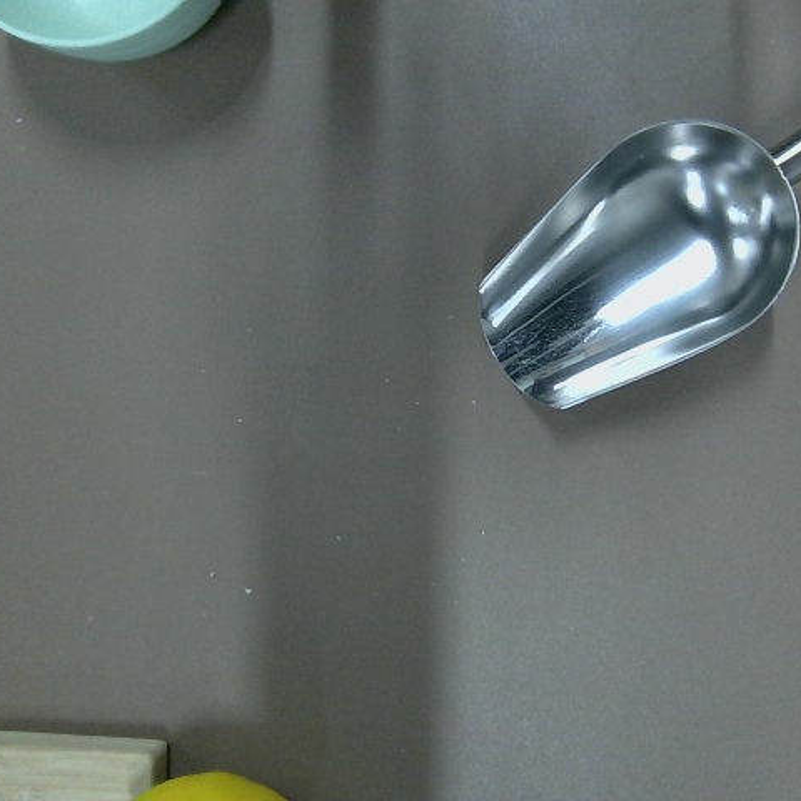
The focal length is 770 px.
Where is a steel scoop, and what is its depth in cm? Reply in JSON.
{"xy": [646, 269], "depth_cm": 34.0}
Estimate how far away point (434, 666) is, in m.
0.368
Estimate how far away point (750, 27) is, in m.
0.366
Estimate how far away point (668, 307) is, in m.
0.341
